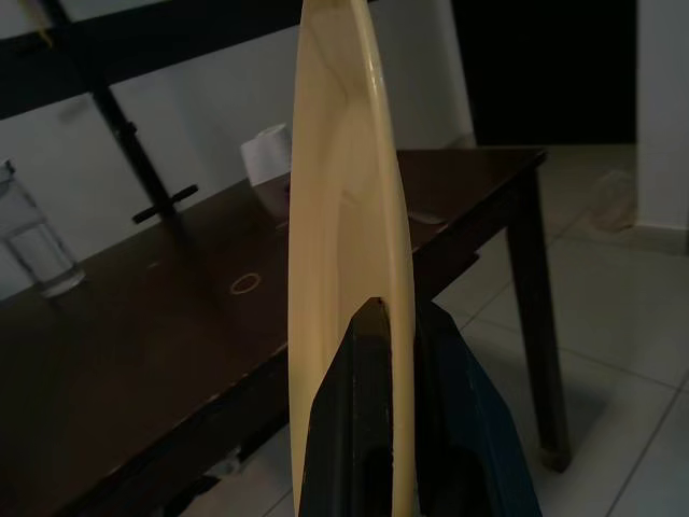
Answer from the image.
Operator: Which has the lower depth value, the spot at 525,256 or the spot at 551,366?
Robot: The spot at 525,256.
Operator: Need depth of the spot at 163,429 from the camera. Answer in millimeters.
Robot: Roughly 337 mm.
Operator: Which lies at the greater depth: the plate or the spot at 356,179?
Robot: The plate.
